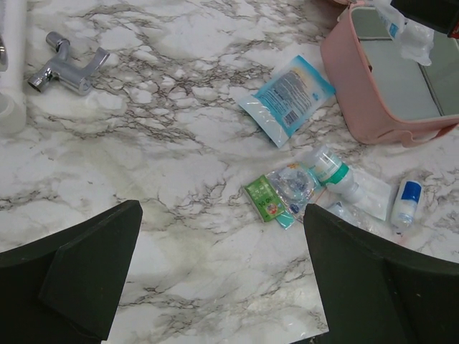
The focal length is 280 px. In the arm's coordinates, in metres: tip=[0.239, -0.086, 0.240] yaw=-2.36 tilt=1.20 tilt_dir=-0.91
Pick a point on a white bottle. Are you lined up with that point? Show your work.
White bottle: at (405, 206)
Spot straight below the gripper: (173, 242)
Offset right in the picture ≈ 0.365 m
Offset up in the picture ≈ 0.061 m
Picture right, in the arm's axes = (cos(yaw), sin(yaw)) = (cos(-2.36), sin(-2.36)) = (-0.710, -0.704)
Picture up, in the arm's axes = (-sin(yaw), cos(yaw)) = (0.704, -0.710)
Move = offset right × picture right + offset up × picture up = 0.365 × (-0.710, -0.704) + 0.061 × (0.704, -0.710) = (-0.216, -0.300) m
Goal = tip + move = (0.239, -0.086) + (-0.216, -0.300) = (0.023, -0.386) m
Length of the move = √((-0.216)² + (-0.300)²) = 0.370 m
Lined up (within 0.02 m)? 0.370 ≥ 0.02, so no
